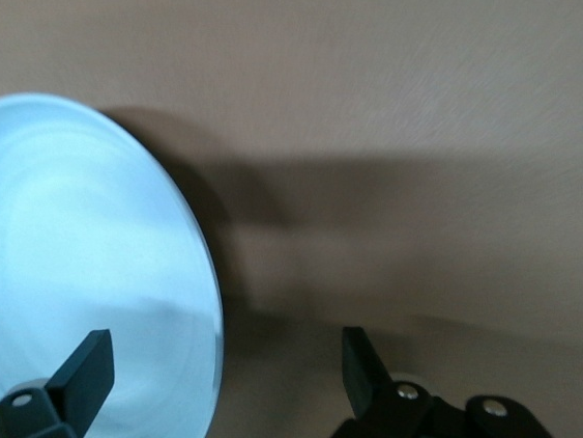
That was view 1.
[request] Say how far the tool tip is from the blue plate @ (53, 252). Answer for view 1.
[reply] around 115 mm
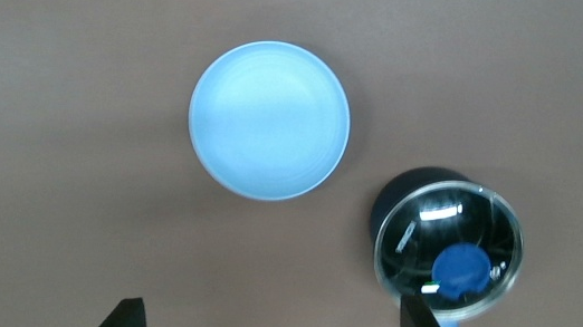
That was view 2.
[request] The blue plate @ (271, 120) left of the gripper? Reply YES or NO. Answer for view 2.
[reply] YES
